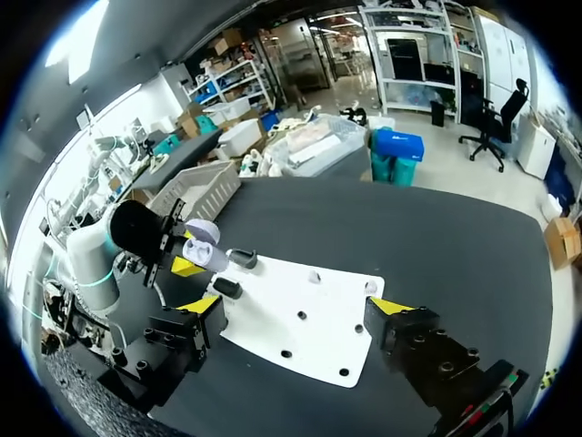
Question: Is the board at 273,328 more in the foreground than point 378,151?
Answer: yep

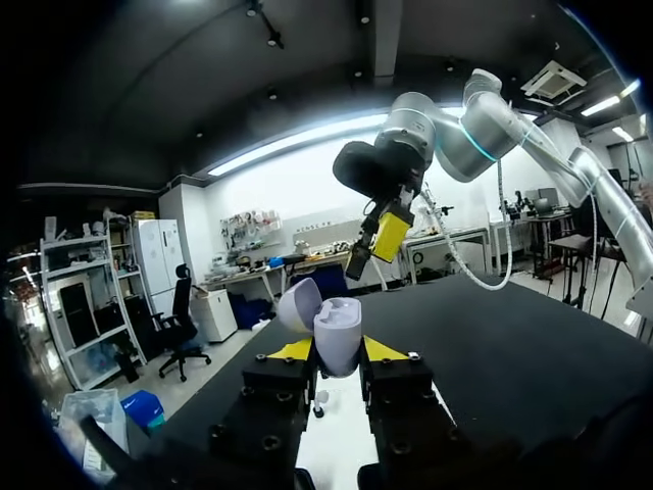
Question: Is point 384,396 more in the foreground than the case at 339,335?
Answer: yep

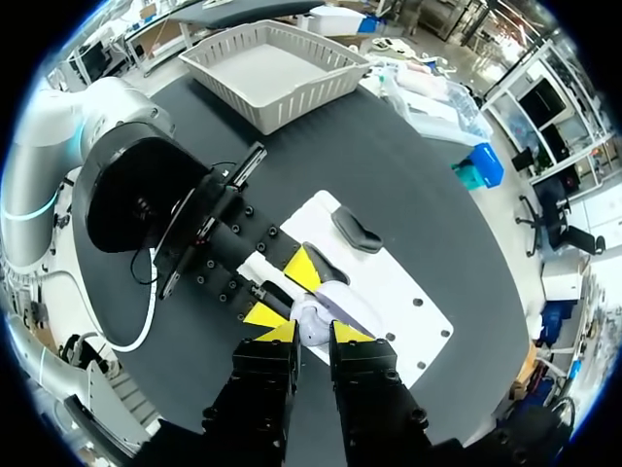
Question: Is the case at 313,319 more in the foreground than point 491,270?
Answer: yep

